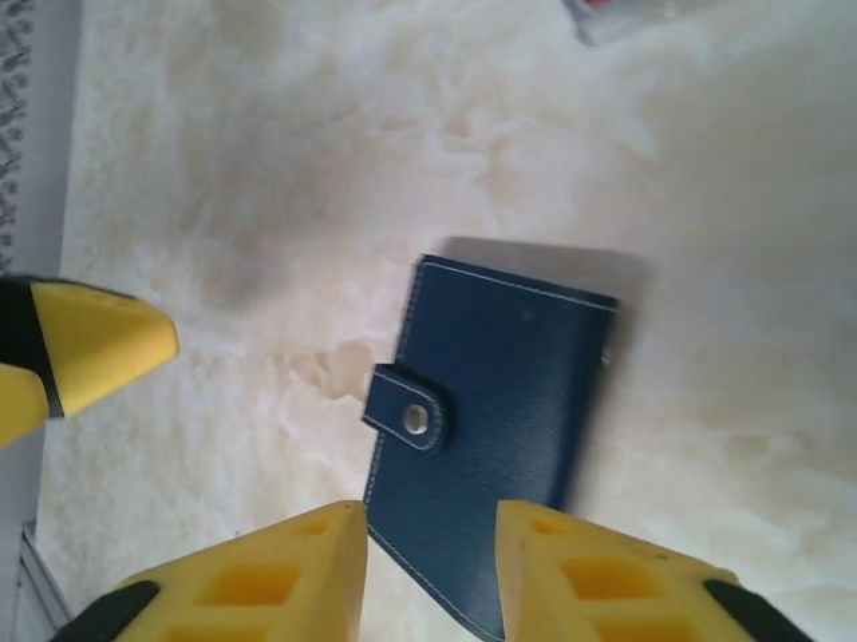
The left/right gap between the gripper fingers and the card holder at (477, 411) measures 14 mm right.
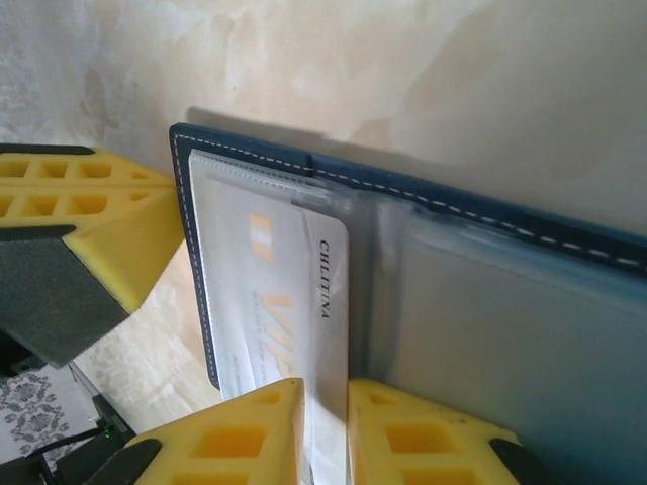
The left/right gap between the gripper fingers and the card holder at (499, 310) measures 30 mm right.
